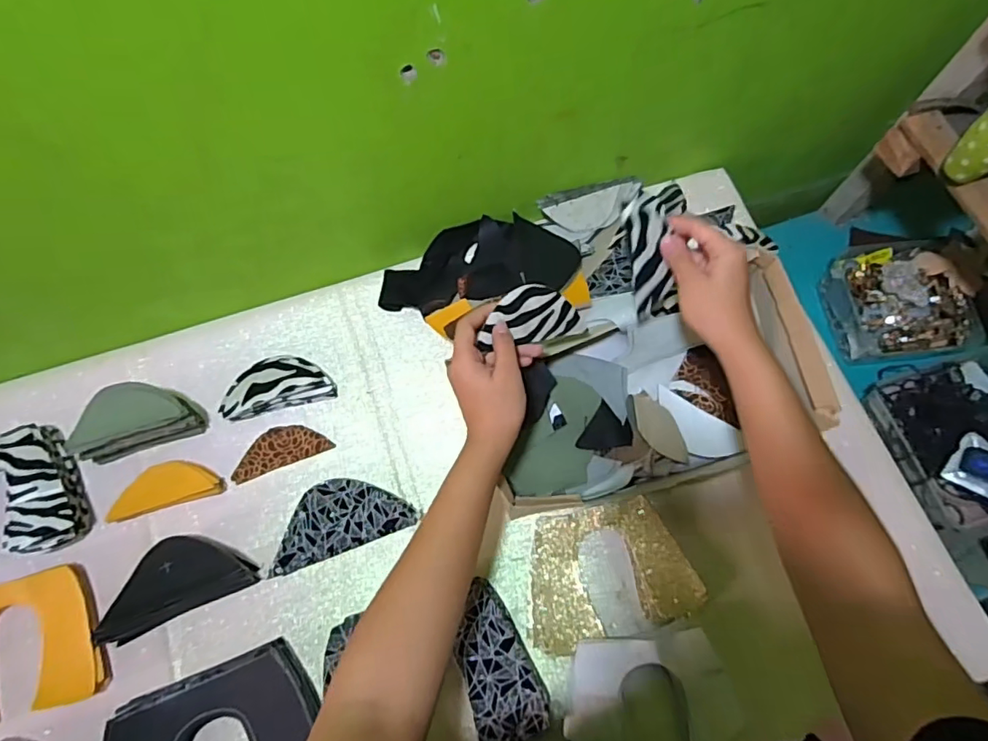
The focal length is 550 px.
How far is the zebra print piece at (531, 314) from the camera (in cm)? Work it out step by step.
Endpoints: (476, 342), (580, 315)
Real size ≈ 9.7 cm
Size in pixels = sqrt((580 - 476)^2 + (342 - 315)^2) = 107 px
Distance = focal length * real size / size in pixels = 550 * 9.7 / 107 = 49.9 cm
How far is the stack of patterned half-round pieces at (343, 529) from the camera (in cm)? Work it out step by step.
Endpoints: (269, 572), (419, 513)
Real size ≈ 16.8 cm
Size in pixels = sqrt((419 - 269)^2 + (572 - 513)^2) = 161 px
Distance = focal length * real size / size in pixels = 550 * 16.8 / 161 = 57.4 cm
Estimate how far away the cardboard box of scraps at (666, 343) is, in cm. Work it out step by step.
Endpoints: (506, 467), (827, 368)
Real size ≈ 34.7 cm
Size in pixels = sqrt((827 - 506)^2 + (467 - 368)^2) = 336 px
Distance = focal length * real size / size in pixels = 550 * 34.7 / 336 = 56.8 cm
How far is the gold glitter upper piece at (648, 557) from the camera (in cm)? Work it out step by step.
Endpoints: (532, 640), (704, 585)
Real size ≈ 18.3 cm
Size in pixels = sqrt((704 - 532)^2 + (640 - 585)^2) = 181 px
Distance = focal length * real size / size in pixels = 550 * 18.3 / 181 = 55.6 cm
